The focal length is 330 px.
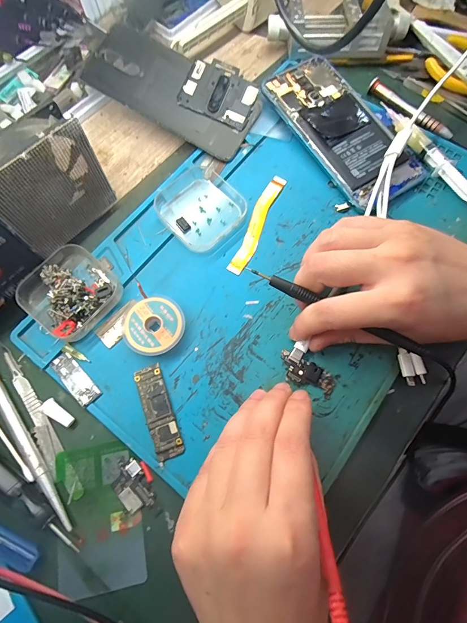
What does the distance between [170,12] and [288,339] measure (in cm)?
40.2

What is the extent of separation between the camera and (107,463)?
223mm

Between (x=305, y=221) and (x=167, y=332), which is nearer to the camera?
(x=167, y=332)

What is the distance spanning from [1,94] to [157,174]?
0.191 metres

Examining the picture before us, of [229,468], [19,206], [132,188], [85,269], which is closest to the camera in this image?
[229,468]

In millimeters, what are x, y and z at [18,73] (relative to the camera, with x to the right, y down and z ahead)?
(-218, -242, 331)

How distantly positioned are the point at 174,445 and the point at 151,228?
177 mm

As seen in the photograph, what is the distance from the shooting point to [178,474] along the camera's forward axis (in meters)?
0.219

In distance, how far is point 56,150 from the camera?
0.719ft

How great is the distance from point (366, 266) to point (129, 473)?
0.204m

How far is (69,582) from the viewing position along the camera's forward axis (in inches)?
7.84

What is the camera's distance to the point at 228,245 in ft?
0.899

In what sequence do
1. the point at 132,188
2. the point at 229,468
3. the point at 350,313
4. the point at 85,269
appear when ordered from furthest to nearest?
the point at 132,188 → the point at 85,269 → the point at 350,313 → the point at 229,468

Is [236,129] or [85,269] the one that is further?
[236,129]

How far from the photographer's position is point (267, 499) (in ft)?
0.511

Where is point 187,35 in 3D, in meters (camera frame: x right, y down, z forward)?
(-0.044, -0.267, 0.315)

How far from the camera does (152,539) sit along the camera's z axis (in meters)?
0.210

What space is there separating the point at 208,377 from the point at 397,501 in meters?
0.314

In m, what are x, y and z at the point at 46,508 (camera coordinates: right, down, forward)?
(-0.119, 0.125, 0.206)

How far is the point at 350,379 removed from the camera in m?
0.238

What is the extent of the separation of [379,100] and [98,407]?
0.378 metres

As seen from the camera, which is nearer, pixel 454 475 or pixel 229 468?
pixel 229 468

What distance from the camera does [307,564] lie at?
0.475 feet
